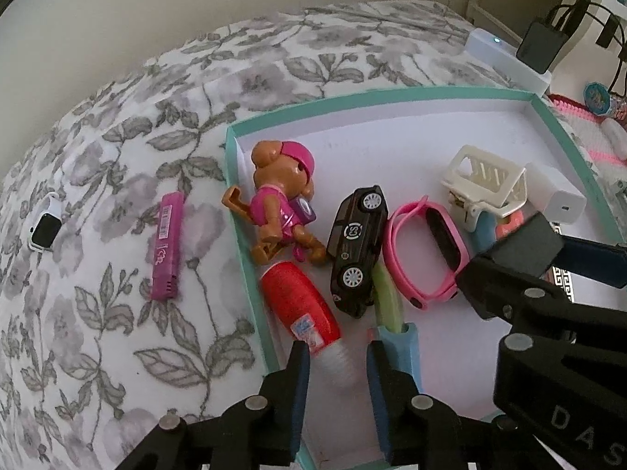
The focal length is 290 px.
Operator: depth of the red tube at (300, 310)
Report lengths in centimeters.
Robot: The red tube at (300, 310) sits 14.8 centimeters from the camera.
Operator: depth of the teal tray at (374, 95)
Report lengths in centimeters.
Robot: The teal tray at (374, 95) sits 18.2 centimeters from the camera.
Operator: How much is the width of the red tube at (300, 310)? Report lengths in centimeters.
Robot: Measured across, the red tube at (300, 310) comes to 2.8 centimeters.
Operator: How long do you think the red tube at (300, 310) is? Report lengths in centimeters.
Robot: The estimated length of the red tube at (300, 310) is 5.4 centimeters.
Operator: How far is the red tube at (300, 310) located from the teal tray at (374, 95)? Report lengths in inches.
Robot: distance from the red tube at (300, 310) to the teal tray at (374, 95) is roughly 6.5 inches
